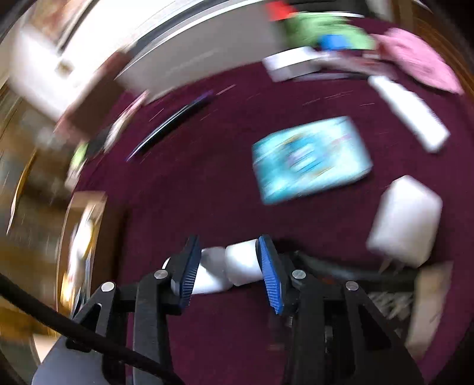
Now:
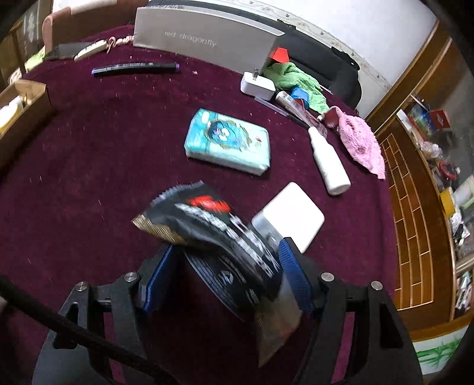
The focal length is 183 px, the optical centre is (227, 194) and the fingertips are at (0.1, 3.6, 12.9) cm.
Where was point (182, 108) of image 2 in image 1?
[236, 148]
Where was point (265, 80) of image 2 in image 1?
[296, 51]
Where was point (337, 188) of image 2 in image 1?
[439, 143]
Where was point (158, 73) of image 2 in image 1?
[186, 119]
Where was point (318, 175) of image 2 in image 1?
[411, 137]
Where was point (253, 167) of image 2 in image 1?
[356, 178]
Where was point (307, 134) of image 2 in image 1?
[370, 85]
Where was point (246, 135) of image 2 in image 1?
[330, 139]
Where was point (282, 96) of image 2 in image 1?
[320, 58]
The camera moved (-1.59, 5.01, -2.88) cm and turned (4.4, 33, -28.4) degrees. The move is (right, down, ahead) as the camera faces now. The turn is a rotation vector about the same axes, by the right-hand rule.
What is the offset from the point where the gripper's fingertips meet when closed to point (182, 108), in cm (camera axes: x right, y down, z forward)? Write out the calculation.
Match in image 1: (236, 148)
Lens distortion: too large to triangulate
Depth ≈ 18.8 cm
Right of the camera ≈ -5.2 cm
Down from the camera ≈ -9.8 cm
Offset = (right, down, depth) − fingertips = (-5.2, -9.8, 18.8) − (0.1, 3.6, 12.9) = (-5.3, -13.4, 5.9) cm
Between the fingers? no
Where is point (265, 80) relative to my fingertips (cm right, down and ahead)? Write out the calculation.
Match in image 1: (296, 51)
Lens distortion: too large to triangulate
Depth ≈ 23.7 cm
Right of the camera ≈ 5.8 cm
Down from the camera ≈ -17.6 cm
Offset = (right, down, depth) − fingertips = (5.8, -17.6, 23.7) − (0.1, 3.6, 12.9) = (5.7, -21.2, 10.8) cm
Between the fingers? no
